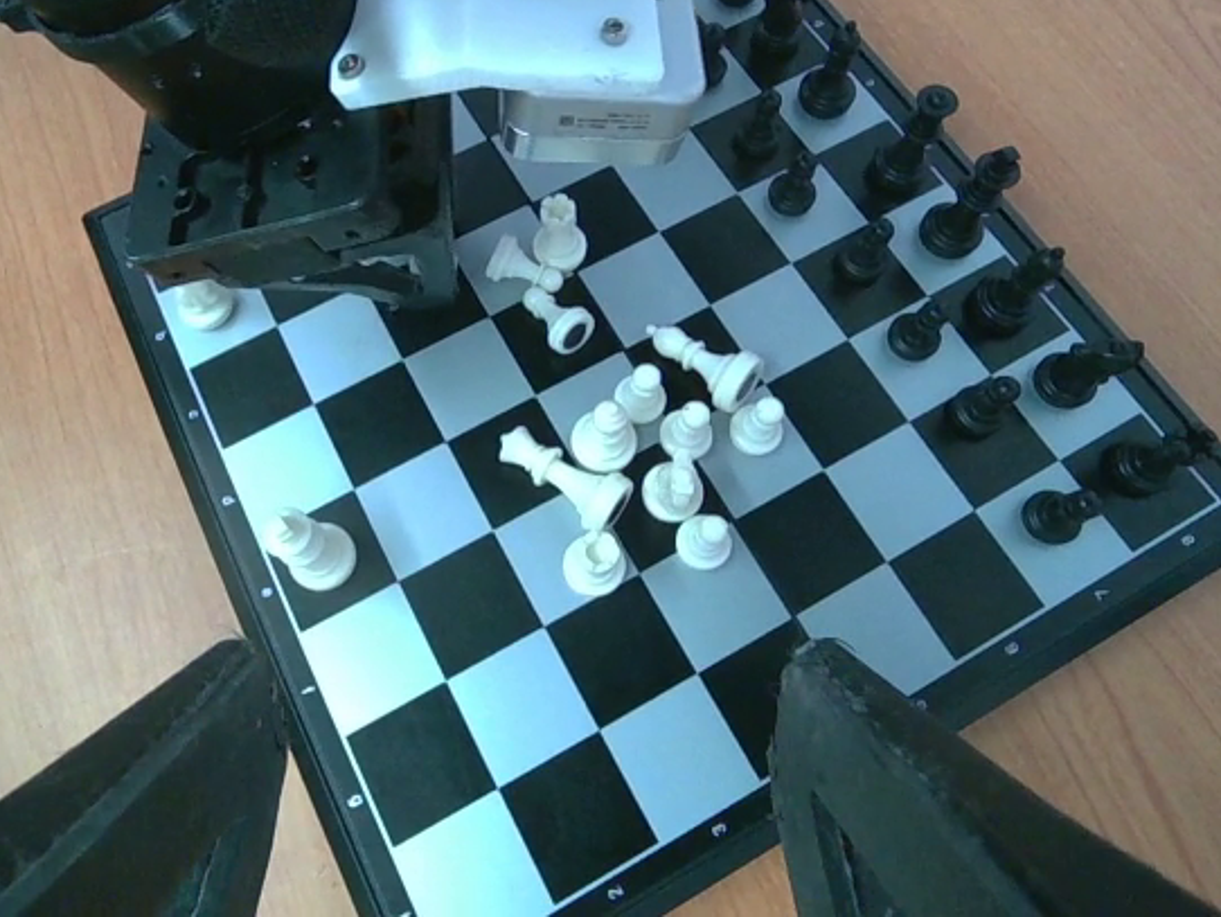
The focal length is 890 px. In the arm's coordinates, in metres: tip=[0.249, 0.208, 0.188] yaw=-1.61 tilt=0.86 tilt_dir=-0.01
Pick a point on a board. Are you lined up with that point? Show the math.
Board: at (521, 746)
Spot straight below the gripper: (540, 728)
Offset right in the image: about -0.005 m
Offset up in the image: about -0.005 m
Image right, in the arm's axes = (cos(yaw), sin(yaw)) = (cos(-1.61), sin(-1.61)) = (-0.039, -0.999)
Image up, in the arm's axes = (-sin(yaw), cos(yaw)) = (0.999, -0.039)
Move = offset right * image right + offset up * image up = -0.005 * (-0.039, -0.999) + (-0.005) * (0.999, -0.039) = (-0.005, 0.005) m
New position = tip + move = (0.249, 0.208) + (-0.005, 0.005) = (0.244, 0.213) m
Length of the move = sqrt((-0.005)^2 + 0.005^2) = 0.007 m
Lined up (within 0.02 m)? 0.007 < 0.02, so yes
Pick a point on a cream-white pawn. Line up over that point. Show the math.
Cream-white pawn: at (731, 375)
Spot straight below the gripper: (540, 728)
Offset right in the image: about 0.056 m
Offset up in the image: about 0.096 m
Image right, in the arm's axes = (cos(yaw), sin(yaw)) = (cos(-1.61), sin(-1.61)) = (-0.039, -0.999)
Image up, in the arm's axes = (-sin(yaw), cos(yaw)) = (0.999, -0.039)
Move = offset right * image right + offset up * image up = 0.056 * (-0.039, -0.999) + 0.096 * (0.999, -0.039) = (0.094, -0.060) m
New position = tip + move = (0.249, 0.208) + (0.094, -0.060) = (0.343, 0.148) m
Length of the move = sqrt(0.094^2 + (-0.060)^2) = 0.112 m
Lined up already (within 0.02 m)? 0.112 >= 0.02, so no
